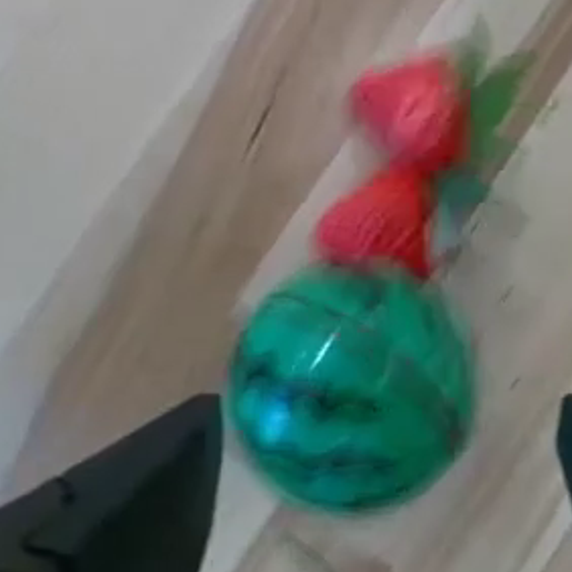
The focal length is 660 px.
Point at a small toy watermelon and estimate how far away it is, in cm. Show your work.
Location: (351, 386)
Opposite edges: (346, 512), (354, 269)
Apparent size = sqrt((354 - 346)^2 + (512 - 269)^2) = 243 px
True size: about 5.4 cm
Depth = focal length * true size / apparent size = 660 * 5.4 / 243 = 14.7 cm
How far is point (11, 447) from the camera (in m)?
0.180
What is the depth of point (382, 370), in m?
0.139
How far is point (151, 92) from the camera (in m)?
0.181
